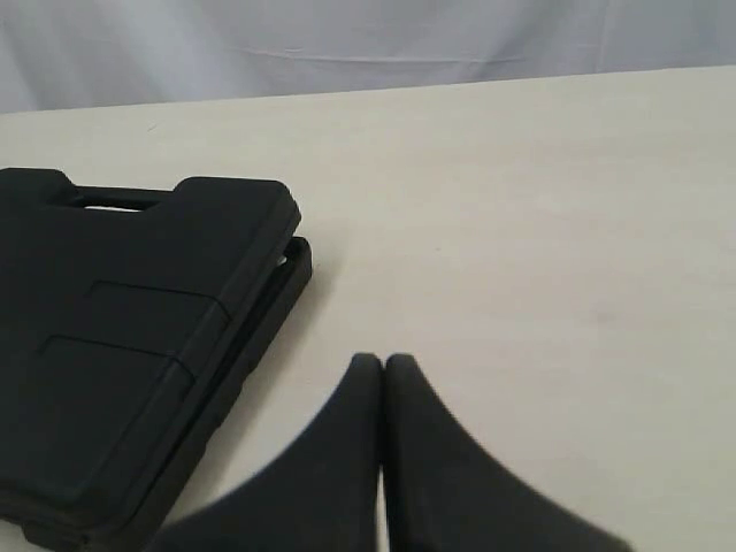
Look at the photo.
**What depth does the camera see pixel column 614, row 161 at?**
18.4 in

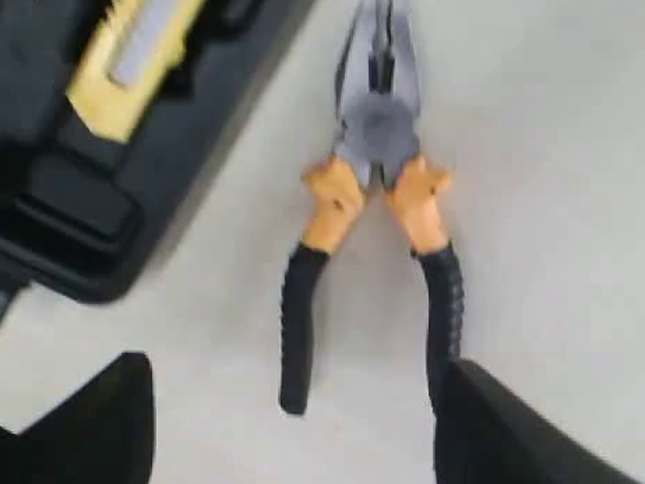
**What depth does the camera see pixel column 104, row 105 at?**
8.1 in

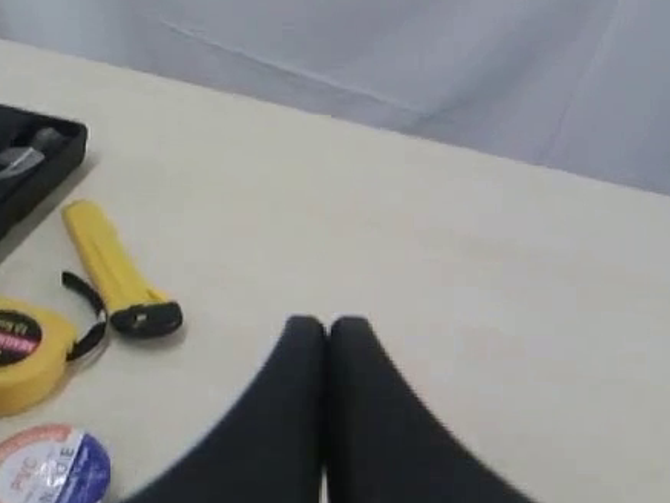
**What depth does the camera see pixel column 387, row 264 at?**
20.2 in

